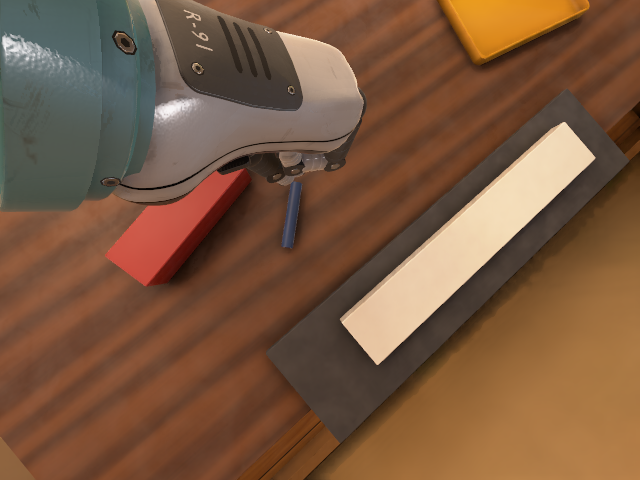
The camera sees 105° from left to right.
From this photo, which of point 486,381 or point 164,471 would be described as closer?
point 164,471

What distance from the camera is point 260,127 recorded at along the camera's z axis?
3.36 inches

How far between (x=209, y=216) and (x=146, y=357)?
0.200 m

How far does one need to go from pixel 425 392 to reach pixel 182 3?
3.930 feet

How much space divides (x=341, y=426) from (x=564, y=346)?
832mm

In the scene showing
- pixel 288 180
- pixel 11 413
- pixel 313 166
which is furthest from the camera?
pixel 11 413

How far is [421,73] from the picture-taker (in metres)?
0.380

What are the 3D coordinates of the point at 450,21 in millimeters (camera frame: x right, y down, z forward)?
(206, -344, 386)

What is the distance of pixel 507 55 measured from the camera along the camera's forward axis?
1.295 feet

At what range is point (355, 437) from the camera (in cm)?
101.7

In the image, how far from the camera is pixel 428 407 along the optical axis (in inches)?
35.13

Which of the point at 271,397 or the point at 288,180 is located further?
the point at 271,397

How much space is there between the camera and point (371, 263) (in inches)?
13.11

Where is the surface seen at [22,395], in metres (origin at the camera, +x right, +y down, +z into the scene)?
(-0.364, 0.190, 0.299)

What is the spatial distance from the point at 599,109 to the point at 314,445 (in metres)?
1.294

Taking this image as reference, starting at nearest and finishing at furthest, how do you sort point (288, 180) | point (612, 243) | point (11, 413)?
1. point (288, 180)
2. point (11, 413)
3. point (612, 243)

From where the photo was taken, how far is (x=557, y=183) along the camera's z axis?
34.4 cm

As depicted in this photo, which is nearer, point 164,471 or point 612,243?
point 164,471

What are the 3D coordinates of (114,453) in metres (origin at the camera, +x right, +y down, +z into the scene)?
(-0.254, 0.264, 0.302)

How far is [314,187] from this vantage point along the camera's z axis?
0.351m

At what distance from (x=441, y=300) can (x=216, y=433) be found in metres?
0.336

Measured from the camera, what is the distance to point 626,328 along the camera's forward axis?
66.5 cm

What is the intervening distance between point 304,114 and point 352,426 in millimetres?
365
